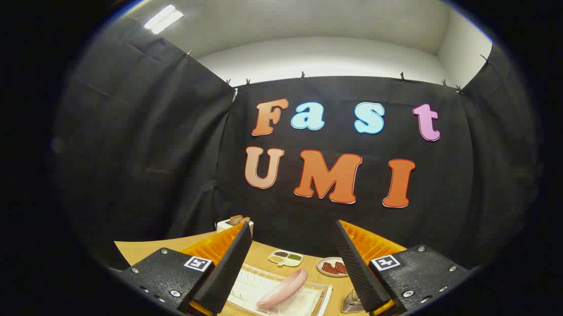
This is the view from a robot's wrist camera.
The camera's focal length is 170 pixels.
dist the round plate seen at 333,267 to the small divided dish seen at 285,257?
24.6cm
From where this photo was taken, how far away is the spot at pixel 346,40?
157.9cm
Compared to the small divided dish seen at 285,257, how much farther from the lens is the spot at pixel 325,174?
21.0cm
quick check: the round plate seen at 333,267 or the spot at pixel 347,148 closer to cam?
The round plate seen at 333,267
